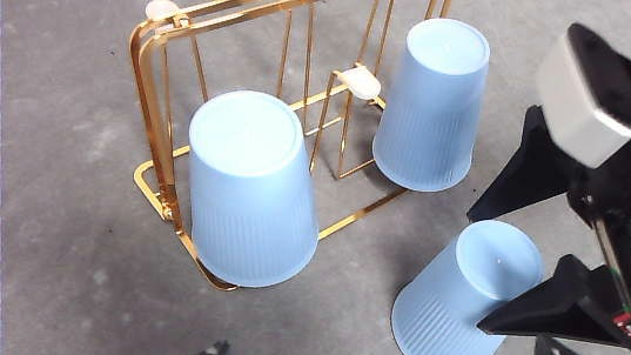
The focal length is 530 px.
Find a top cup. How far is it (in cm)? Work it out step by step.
Pixel: (424, 140)
Edge pixels: (414, 190), (448, 19)
Size in the image = √((448 − 414)² + (190 − 19)²) = 174 px
Real size ≈ 12.6 cm
Distance from the camera = focal length × real size / size in the image = 530 × 12.6 / 174 = 38.4 cm
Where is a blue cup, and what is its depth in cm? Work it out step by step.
Pixel: (254, 232)
Edge pixels: (250, 91), (256, 285)
Size in the image = √((256 − 250)² + (285 − 91)²) = 194 px
Real size ≈ 12.0 cm
Distance from the camera = focal length × real size / size in the image = 530 × 12.0 / 194 = 32.8 cm
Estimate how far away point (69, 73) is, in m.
0.45
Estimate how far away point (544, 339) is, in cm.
12.0
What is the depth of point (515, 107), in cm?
56.3
